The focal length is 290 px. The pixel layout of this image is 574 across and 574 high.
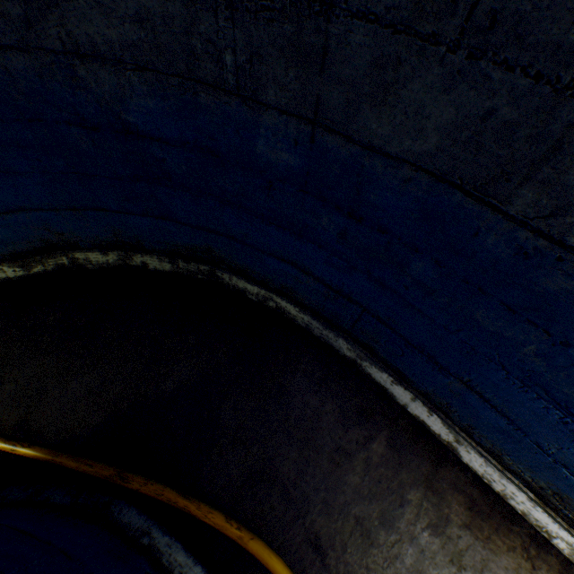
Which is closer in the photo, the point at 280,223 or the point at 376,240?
the point at 376,240

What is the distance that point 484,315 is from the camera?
49.3 inches

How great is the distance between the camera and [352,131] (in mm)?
1086

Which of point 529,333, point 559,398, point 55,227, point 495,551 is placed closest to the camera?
point 529,333

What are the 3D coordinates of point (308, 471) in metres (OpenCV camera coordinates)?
(0.14, 1.21, 1.88)

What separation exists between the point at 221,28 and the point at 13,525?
2162 millimetres

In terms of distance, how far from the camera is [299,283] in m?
2.11

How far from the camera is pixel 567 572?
1.71 metres

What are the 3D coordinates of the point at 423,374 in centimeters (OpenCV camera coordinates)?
(88, 56, 184)

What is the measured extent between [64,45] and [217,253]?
54.4 inches

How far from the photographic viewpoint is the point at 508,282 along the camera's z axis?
108cm

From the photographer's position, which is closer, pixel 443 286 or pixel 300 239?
pixel 443 286

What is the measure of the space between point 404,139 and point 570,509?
7.19ft

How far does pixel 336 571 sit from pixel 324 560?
83 mm

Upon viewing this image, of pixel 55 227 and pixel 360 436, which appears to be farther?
pixel 55 227

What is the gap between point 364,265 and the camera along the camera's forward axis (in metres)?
1.56

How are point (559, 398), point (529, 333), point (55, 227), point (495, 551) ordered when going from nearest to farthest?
point (529, 333), point (559, 398), point (495, 551), point (55, 227)

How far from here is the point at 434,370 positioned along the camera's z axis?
68.6 inches

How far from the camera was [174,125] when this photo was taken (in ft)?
4.80

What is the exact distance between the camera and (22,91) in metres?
1.45

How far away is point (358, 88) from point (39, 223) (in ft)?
8.07

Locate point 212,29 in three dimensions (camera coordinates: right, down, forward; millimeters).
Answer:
(-278, -956, 1064)

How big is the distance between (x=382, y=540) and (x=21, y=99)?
3.18m
